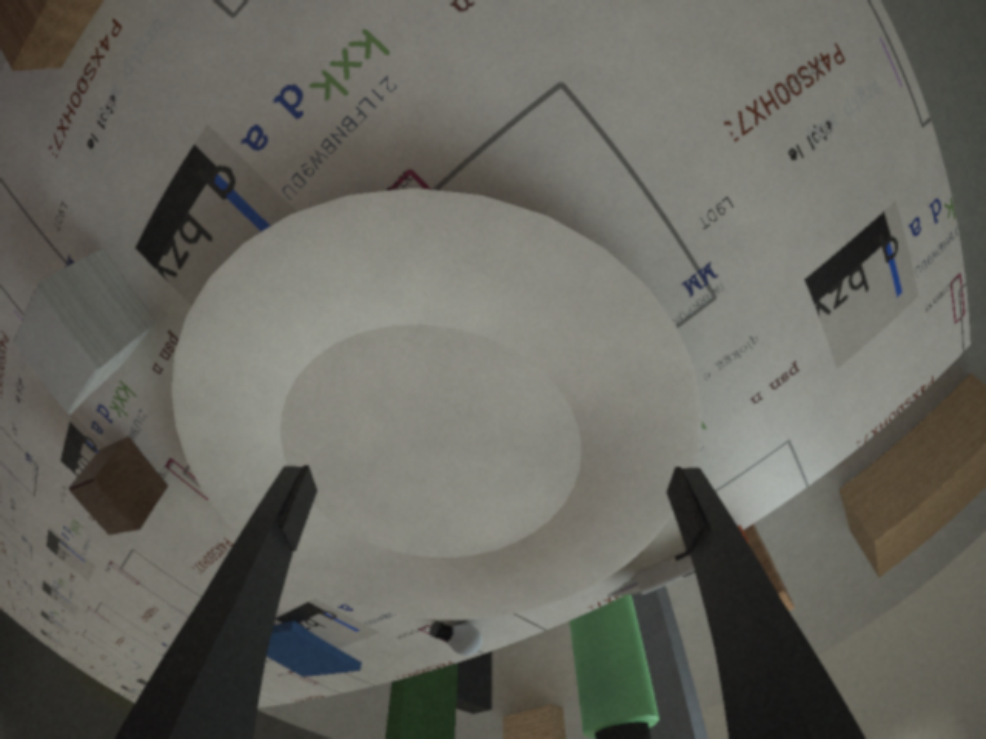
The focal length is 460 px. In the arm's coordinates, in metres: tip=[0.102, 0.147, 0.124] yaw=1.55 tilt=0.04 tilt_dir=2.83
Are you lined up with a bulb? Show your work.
Bulb: pixel (458, 636)
Going straight down, the gripper lands at: (490, 377)
Offset right in the picture: about -0.021 m
Offset up in the picture: about -0.191 m
Picture right, in the arm's axes = (cos(yaw), sin(yaw)) = (cos(1.55), sin(1.55)) = (0.021, 1.000)
Picture up, in the arm's axes = (-sin(yaw), cos(yaw)) = (-1.000, 0.021)
Move = offset right * picture right + offset up * picture up = -0.021 * (0.021, 1.000) + (-0.191) * (-1.000, 0.021) = (0.191, -0.025) m
Target = tip + move = (0.102, 0.147) + (0.191, -0.025) = (0.293, 0.122) m
Distance to move = sqrt(0.191^2 + (-0.025)^2) = 0.193 m
Lined up (within 0.02 m)? 0.193 >= 0.02, so no
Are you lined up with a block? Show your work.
Block: pixel (119, 487)
Going straight down, the gripper lands at: (490, 377)
Offset right in the picture: about -0.196 m
Offset up in the picture: about -0.054 m
Picture right, in the arm's axes = (cos(yaw), sin(yaw)) = (cos(1.55), sin(1.55)) = (0.021, 1.000)
Picture up, in the arm's axes = (-sin(yaw), cos(yaw)) = (-1.000, 0.021)
Move = offset right * picture right + offset up * picture up = -0.196 * (0.021, 1.000) + (-0.054) * (-1.000, 0.021) = (0.050, -0.197) m
Target = tip + move = (0.102, 0.147) + (0.050, -0.197) = (0.152, -0.050) m
Distance to move = sqrt(0.050^2 + (-0.197)^2) = 0.203 m
Lined up (within 0.02 m)? 0.203 >= 0.02, so no
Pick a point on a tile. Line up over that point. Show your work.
Tile: pixel (307, 652)
Going straight down, the gripper lands at: (490, 377)
Offset right in the picture: about -0.148 m
Offset up in the picture: about -0.258 m
Picture right, in the arm's axes = (cos(yaw), sin(yaw)) = (cos(1.55), sin(1.55)) = (0.021, 1.000)
Picture up, in the arm's axes = (-sin(yaw), cos(yaw)) = (-1.000, 0.021)
Move = offset right * picture right + offset up * picture up = -0.148 * (0.021, 1.000) + (-0.258) * (-1.000, 0.021) = (0.255, -0.153) m
Target = tip + move = (0.102, 0.147) + (0.255, -0.153) = (0.357, -0.006) m
Distance to move = sqrt(0.255^2 + (-0.153)^2) = 0.297 m
Lined up to begin with (within 0.02 m)? 0.297 >= 0.02, so no
